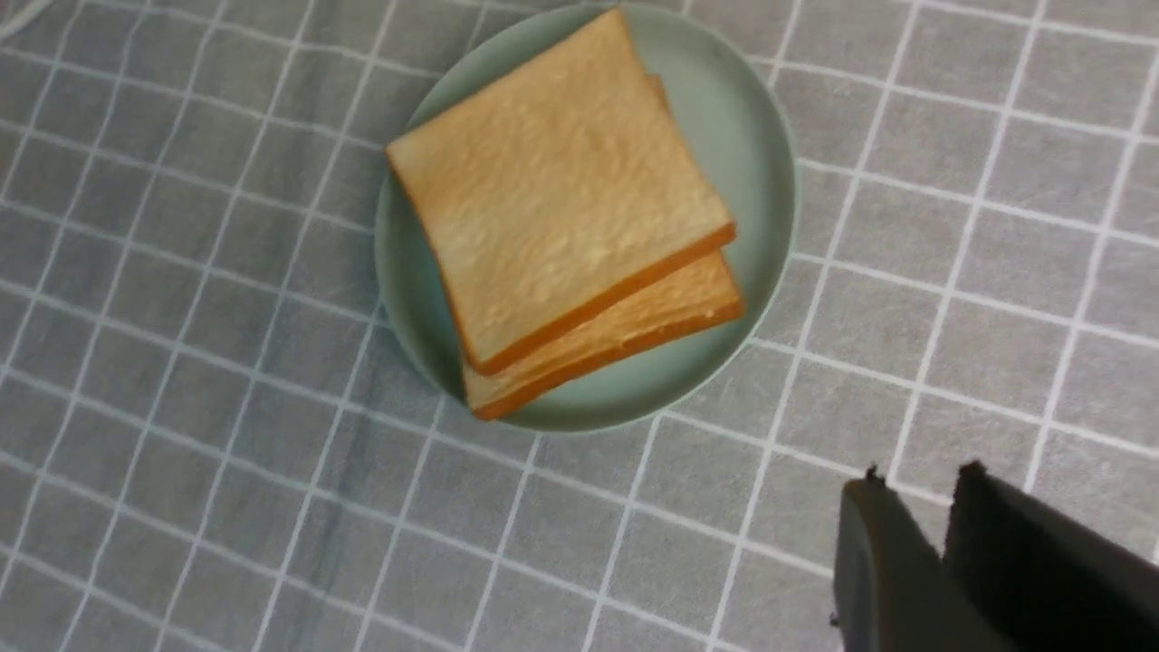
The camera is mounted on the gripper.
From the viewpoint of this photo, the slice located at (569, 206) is 33.2 centimeters away.
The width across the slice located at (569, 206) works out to 11.1 centimeters.
